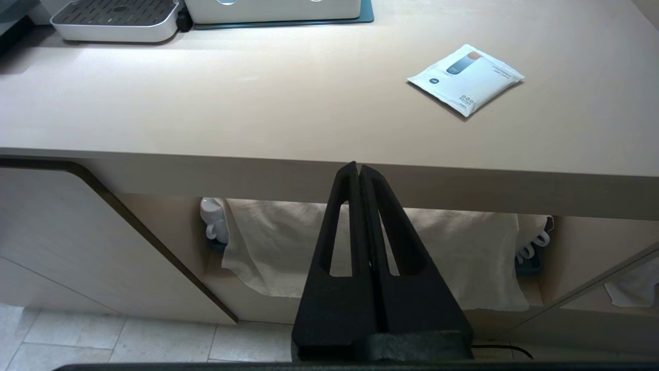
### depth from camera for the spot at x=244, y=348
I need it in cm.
109 cm

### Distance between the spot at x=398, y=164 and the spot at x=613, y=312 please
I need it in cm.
75 cm

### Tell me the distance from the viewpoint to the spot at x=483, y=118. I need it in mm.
405 mm

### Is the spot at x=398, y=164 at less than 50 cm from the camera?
yes

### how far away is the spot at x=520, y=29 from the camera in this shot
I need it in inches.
20 in

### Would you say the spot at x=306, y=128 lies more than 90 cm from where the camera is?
no

